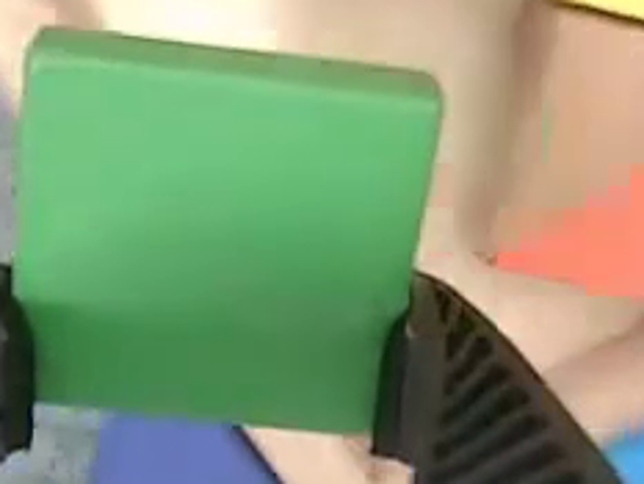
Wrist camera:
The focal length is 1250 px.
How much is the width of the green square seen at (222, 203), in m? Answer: It measures about 0.037 metres.
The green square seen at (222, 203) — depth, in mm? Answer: The green square seen at (222, 203) sits about 114 millimetres away.
